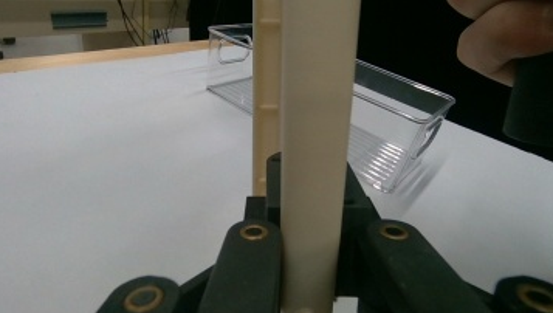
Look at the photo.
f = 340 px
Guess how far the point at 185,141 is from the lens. 30.5 centimetres
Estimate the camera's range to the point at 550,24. 10.1 centimetres
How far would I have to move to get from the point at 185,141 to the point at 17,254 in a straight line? 15.4 centimetres
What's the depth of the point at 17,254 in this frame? 17.9 centimetres
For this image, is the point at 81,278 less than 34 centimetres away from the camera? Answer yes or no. Yes
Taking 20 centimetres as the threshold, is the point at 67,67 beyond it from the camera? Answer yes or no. Yes
